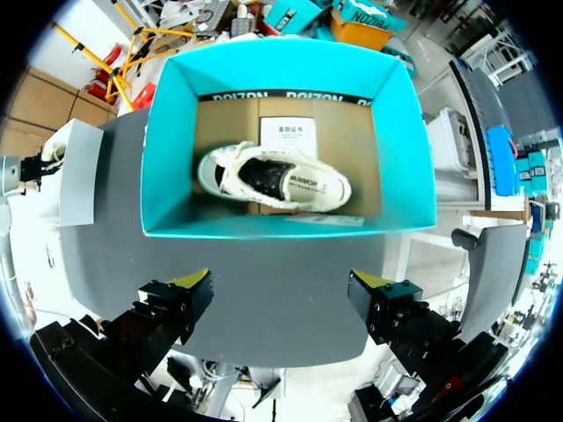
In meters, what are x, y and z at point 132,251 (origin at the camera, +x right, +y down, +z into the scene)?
(-0.374, 0.106, 0.347)

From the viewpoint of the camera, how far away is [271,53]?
0.217 metres

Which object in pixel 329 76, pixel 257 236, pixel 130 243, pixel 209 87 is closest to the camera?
pixel 257 236

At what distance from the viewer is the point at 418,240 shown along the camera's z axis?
0.413 meters

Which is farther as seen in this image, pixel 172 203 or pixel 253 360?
pixel 253 360

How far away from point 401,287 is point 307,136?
327 mm

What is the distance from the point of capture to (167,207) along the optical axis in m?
0.253

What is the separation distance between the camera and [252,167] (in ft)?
0.938

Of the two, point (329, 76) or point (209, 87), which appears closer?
point (329, 76)

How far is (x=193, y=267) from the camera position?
348 mm

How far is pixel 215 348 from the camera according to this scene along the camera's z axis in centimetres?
35.2

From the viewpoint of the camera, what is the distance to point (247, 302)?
350mm

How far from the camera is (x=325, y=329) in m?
0.353

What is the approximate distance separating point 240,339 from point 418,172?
1.601 feet

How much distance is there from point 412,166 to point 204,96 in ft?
1.357

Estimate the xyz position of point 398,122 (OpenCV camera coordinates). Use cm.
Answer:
(20.0, -14.9, 25.1)

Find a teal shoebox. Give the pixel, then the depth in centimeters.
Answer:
[168,176], 25.5 centimeters

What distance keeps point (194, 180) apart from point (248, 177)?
136 mm
